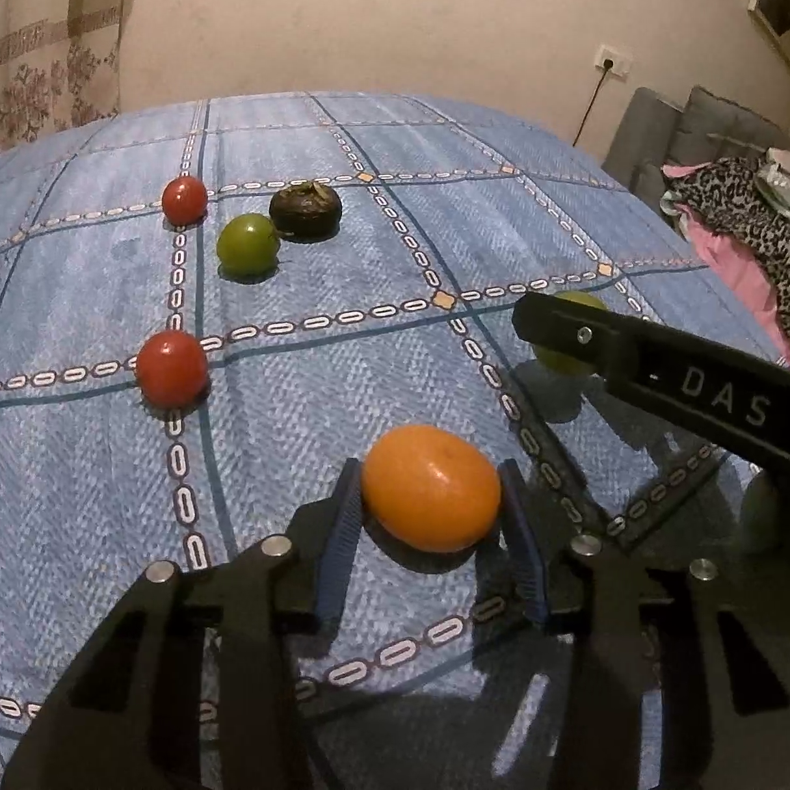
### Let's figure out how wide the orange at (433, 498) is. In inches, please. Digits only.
1.6

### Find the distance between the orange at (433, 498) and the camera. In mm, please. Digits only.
100

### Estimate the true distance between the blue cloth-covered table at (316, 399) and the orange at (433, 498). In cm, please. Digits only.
6.2

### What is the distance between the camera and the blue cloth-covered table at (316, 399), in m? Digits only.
0.140

